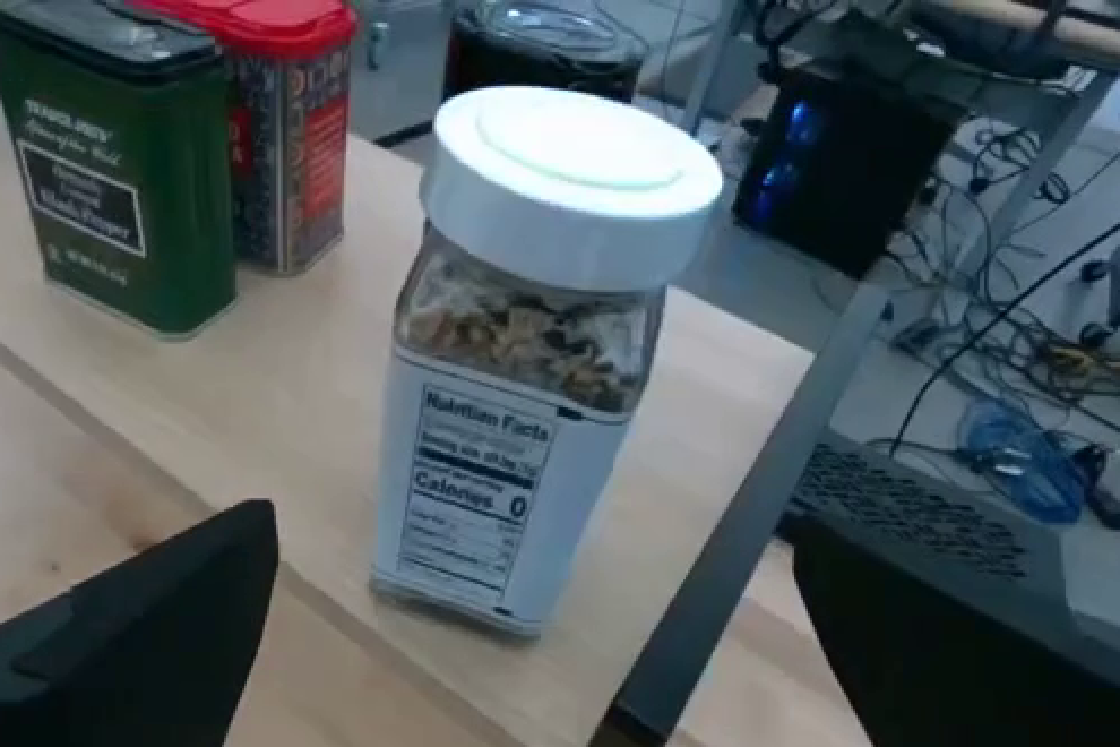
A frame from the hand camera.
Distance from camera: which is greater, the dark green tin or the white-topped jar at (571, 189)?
the dark green tin
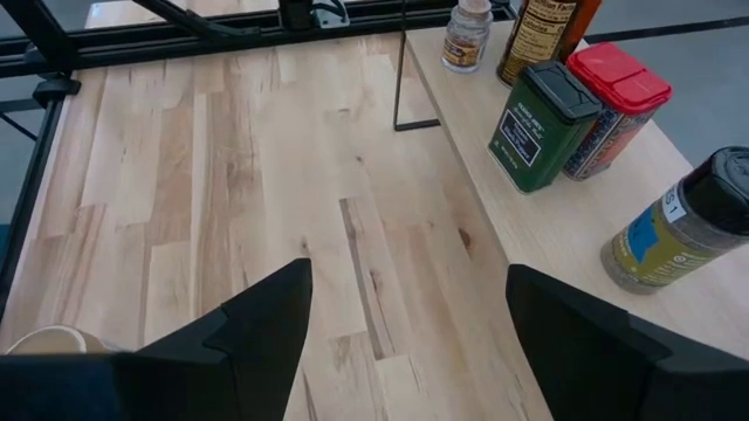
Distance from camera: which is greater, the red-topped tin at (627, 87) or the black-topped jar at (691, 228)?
the red-topped tin
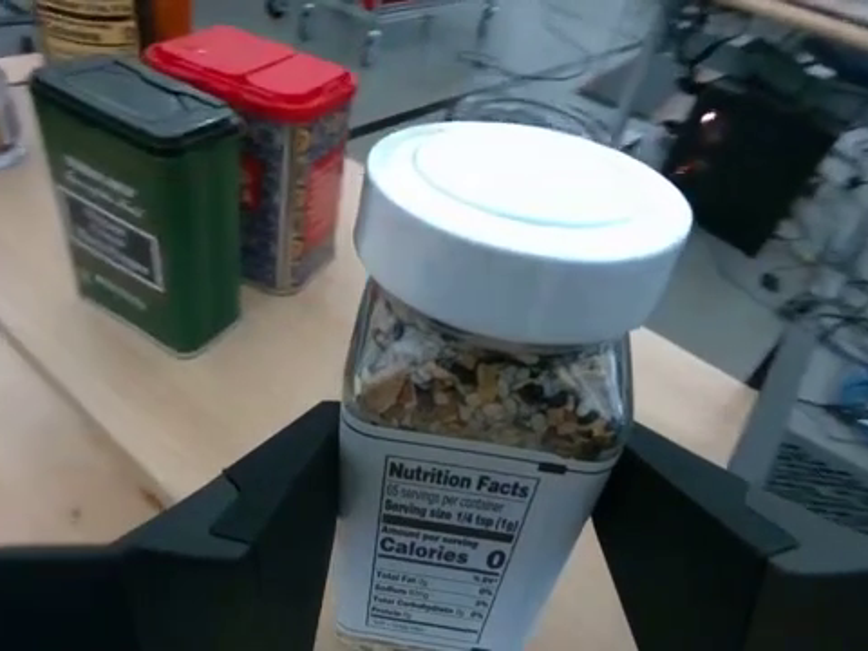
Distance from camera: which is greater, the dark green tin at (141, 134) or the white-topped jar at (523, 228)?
the dark green tin
